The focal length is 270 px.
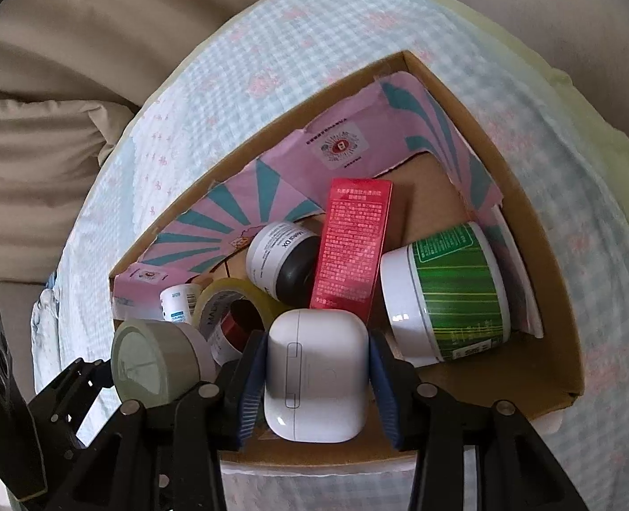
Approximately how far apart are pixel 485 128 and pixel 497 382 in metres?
0.174

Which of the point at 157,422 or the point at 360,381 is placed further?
the point at 360,381

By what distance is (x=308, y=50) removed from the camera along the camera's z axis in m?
0.256

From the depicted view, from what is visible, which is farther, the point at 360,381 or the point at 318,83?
the point at 318,83

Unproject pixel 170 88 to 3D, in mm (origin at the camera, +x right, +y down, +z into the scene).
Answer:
(-280, -329, 409)

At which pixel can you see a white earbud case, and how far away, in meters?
(317, 375), 0.099 meters

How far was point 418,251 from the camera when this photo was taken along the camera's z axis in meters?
0.122

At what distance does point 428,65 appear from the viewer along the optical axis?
0.186 m

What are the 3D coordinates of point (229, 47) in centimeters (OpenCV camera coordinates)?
(-13.9, -34.4, 33.9)

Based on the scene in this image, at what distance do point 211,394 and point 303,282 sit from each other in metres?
0.110

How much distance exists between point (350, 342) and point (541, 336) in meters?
0.078

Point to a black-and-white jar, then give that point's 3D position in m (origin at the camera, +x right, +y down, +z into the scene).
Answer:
(282, 261), at (-0.021, 0.004, 0.175)

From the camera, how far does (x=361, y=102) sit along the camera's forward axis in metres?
0.125

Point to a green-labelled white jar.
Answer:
(448,295)

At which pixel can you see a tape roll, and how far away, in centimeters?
(235, 304), 20.1 centimeters

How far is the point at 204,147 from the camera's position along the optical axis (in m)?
0.315

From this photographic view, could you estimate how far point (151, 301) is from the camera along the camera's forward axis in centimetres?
24.5

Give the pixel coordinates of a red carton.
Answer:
(353,250)

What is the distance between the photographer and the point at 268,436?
132 mm

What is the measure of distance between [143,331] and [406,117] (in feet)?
0.618

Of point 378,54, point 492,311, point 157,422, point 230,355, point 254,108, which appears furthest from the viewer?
point 254,108

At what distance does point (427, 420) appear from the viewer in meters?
0.063
